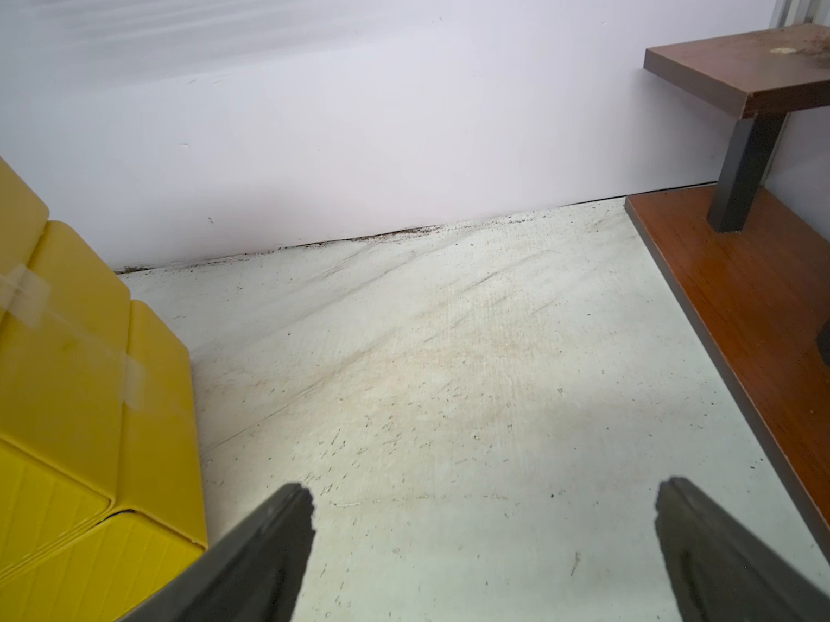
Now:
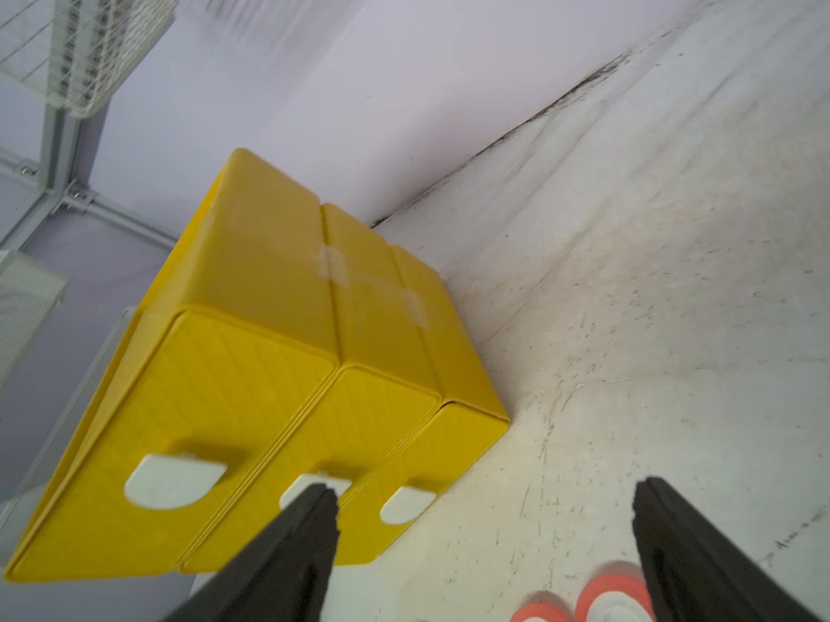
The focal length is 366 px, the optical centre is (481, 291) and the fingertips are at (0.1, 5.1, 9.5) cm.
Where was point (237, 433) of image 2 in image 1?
out of view
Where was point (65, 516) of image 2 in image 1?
out of view
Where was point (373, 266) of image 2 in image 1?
[93, 316]
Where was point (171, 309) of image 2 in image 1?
out of view
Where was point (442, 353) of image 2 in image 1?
[146, 445]
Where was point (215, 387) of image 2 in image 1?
out of view
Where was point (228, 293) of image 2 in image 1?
out of view
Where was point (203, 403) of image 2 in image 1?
out of view
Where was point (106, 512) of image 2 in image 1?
out of view
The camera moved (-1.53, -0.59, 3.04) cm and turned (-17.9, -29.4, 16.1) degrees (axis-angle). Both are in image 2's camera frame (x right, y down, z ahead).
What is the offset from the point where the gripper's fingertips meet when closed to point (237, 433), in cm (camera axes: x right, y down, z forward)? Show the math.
In image 1: out of view, so can't triangulate
Depth by eye ≈ 18.8 cm
Right of the camera ≈ -12.5 cm
Down from the camera ≈ 6.8 cm
Offset = (right, down, depth) - fingertips = (-12.5, 6.8, 18.8) - (0.1, 5.1, 9.5) = (-12.6, 1.7, 9.3) cm
Between the fingers? no
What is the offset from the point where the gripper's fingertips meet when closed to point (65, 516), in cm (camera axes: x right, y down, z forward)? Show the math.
In image 1: out of view, so can't triangulate
Depth by eye ≈ 17.6 cm
Right of the camera ≈ -20.0 cm
Down from the camera ≈ 10.2 cm
Offset = (right, down, depth) - fingertips = (-20.0, 10.2, 17.6) - (0.1, 5.1, 9.5) = (-20.1, 5.1, 8.1) cm
Between the fingers? no
